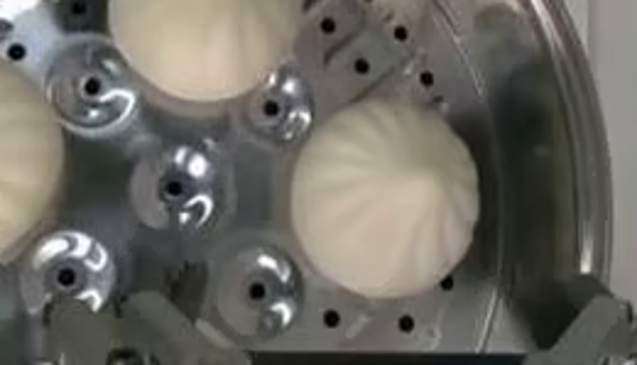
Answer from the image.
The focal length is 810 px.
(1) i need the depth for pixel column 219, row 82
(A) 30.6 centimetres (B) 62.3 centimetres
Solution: A
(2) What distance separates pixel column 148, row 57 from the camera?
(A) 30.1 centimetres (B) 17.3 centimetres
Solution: A
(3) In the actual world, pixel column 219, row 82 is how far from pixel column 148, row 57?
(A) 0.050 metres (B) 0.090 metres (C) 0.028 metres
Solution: C
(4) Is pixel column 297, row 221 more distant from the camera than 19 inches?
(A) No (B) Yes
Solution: A
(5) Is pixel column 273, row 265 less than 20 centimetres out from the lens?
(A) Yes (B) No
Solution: B
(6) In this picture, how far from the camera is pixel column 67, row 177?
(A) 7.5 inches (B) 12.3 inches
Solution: B
